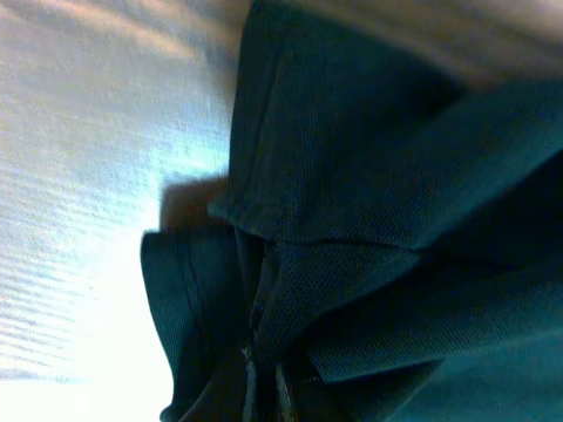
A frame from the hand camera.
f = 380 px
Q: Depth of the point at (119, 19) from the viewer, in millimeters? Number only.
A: 150
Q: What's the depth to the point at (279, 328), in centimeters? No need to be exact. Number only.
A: 9
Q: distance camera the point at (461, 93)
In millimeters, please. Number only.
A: 165
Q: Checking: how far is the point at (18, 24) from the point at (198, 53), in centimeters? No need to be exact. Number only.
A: 7
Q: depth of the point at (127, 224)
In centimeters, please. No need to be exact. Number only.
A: 18
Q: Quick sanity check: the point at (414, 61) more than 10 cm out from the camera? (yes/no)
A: Yes
